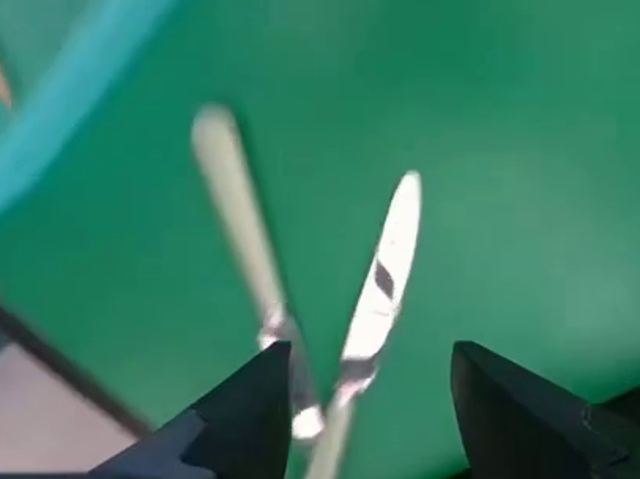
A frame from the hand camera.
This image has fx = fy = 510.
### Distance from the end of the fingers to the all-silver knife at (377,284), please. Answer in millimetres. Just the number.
137

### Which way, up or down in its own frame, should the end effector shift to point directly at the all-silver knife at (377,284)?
down

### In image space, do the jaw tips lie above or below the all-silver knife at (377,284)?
below

